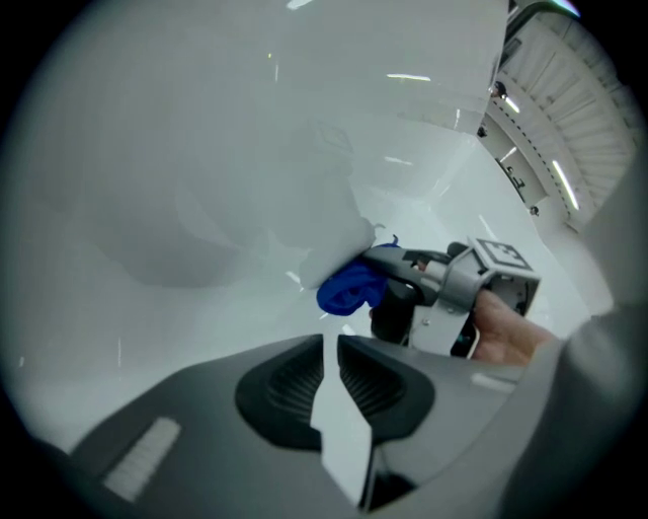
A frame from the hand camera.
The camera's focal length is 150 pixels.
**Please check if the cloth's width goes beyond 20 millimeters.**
yes

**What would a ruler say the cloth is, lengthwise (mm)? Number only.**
79

